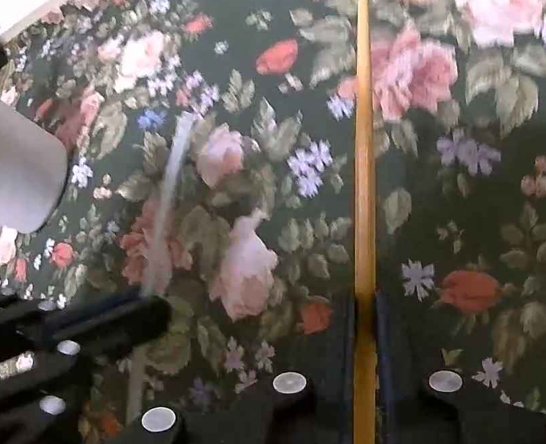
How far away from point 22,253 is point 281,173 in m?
0.246

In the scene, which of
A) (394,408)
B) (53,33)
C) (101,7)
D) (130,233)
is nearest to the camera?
(394,408)

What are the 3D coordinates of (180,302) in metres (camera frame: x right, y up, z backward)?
(-0.051, -0.043, -0.218)

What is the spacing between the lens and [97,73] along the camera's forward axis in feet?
1.075

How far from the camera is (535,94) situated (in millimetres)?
163

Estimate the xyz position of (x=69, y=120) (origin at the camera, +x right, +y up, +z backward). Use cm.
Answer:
(-18.4, 8.5, -32.9)

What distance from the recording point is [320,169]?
19.6 cm

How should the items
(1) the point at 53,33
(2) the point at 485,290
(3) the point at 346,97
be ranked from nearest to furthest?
(2) the point at 485,290 < (3) the point at 346,97 < (1) the point at 53,33

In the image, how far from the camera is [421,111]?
0.608 feet

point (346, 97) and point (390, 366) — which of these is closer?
point (390, 366)

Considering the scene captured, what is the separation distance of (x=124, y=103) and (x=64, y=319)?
7.89 inches

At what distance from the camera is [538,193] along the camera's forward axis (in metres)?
0.149

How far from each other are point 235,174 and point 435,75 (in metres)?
0.118

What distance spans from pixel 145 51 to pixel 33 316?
0.761 ft

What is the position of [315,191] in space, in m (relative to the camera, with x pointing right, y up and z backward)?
(0.020, 0.014, -0.193)

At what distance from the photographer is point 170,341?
21.5 centimetres

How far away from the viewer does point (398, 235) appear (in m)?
0.168

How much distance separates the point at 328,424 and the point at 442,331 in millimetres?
96

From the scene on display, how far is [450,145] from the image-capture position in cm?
17.2

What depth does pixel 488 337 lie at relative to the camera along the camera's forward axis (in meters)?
0.143

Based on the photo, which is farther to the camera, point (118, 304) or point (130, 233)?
point (130, 233)

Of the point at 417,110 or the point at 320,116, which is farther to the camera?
the point at 320,116

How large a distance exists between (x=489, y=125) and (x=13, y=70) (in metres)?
0.558
